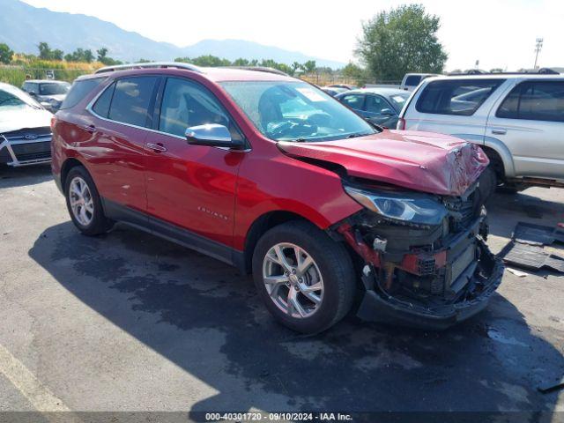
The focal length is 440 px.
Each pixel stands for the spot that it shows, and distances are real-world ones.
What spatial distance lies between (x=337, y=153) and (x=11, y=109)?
8743 millimetres

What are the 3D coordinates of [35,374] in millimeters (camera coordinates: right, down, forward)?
(-1588, 1054, 2854)

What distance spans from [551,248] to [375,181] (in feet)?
11.2

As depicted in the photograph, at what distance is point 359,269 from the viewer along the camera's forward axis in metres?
3.07

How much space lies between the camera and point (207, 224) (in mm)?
3729

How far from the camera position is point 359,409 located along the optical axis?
8.34ft

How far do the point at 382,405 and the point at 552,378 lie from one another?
1.17m

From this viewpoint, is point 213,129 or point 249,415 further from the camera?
point 213,129

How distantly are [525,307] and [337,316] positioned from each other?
1.86 m

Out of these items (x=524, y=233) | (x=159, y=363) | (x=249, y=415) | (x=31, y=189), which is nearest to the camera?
(x=249, y=415)

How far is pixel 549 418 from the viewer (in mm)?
2492

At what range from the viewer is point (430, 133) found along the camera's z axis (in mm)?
4105

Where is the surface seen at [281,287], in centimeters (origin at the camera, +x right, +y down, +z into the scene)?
(0, 58, 338)

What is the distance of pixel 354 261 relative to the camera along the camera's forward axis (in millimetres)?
3078

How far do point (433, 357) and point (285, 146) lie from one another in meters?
1.80

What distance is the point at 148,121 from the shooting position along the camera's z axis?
4223 millimetres

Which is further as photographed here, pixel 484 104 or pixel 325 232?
pixel 484 104

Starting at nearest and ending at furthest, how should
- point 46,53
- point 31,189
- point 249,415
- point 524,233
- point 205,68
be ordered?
point 249,415 → point 205,68 → point 524,233 → point 31,189 → point 46,53

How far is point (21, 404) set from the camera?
260 cm

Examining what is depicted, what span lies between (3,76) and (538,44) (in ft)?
202

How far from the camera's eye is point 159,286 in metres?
4.07

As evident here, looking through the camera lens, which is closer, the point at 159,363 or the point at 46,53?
the point at 159,363

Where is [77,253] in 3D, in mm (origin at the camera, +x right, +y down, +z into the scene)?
(-2234, 456, 4828)
